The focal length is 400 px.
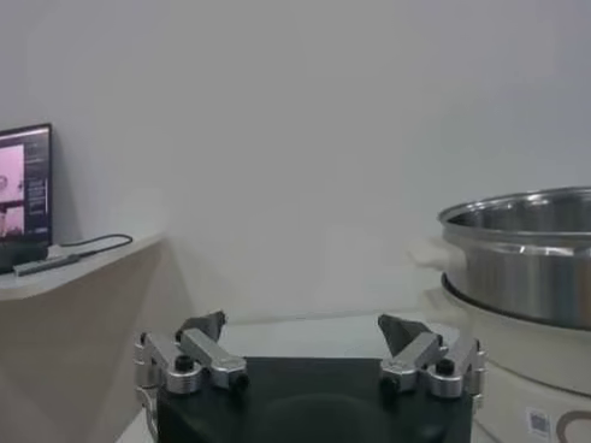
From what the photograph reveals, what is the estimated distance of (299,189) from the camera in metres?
0.756

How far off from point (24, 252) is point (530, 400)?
66.4 cm

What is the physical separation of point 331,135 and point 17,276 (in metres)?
0.541

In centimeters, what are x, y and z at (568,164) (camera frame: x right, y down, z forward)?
(46.8, -9.8, 68.2)

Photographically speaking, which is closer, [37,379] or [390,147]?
[390,147]

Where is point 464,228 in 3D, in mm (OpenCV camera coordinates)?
(158, 6, 373)

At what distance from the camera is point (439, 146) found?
71.2 cm

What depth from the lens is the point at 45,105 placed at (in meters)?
0.809

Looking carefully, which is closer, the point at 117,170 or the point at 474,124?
the point at 474,124

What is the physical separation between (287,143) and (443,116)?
28.5 centimetres

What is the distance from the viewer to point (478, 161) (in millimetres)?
706

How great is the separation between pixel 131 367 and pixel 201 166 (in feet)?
1.540

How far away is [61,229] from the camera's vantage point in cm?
83.1

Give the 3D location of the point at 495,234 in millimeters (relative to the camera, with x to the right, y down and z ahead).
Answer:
(170, 11, 338)

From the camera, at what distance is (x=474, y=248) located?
1.190 ft

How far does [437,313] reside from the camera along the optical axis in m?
0.416

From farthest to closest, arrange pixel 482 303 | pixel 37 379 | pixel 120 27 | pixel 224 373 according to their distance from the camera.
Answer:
1. pixel 37 379
2. pixel 120 27
3. pixel 482 303
4. pixel 224 373

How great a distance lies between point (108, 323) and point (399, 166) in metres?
0.686

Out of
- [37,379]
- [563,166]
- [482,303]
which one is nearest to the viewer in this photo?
[482,303]

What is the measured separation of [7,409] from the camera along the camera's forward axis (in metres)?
0.914

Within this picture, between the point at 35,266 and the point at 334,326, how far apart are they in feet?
1.578

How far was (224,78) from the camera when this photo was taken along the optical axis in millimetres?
751

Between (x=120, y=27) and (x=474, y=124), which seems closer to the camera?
(x=474, y=124)
